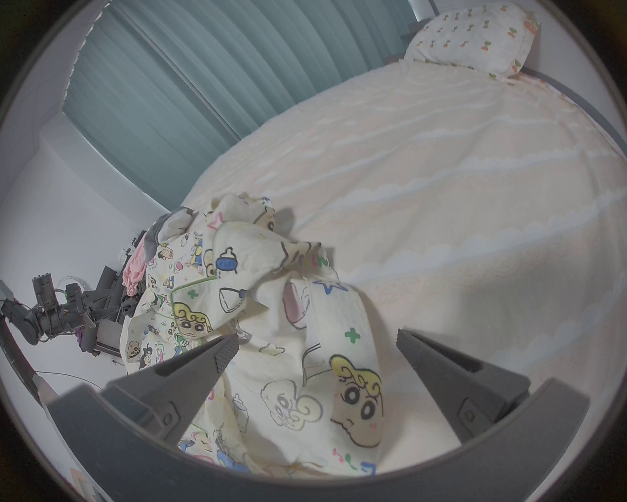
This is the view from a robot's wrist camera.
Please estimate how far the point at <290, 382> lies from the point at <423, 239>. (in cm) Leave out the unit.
13.7
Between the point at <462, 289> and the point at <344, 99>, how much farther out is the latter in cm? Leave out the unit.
32.1
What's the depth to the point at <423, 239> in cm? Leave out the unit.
11.1
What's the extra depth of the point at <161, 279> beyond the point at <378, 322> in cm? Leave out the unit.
21.6
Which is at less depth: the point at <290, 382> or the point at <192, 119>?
point at <290, 382>
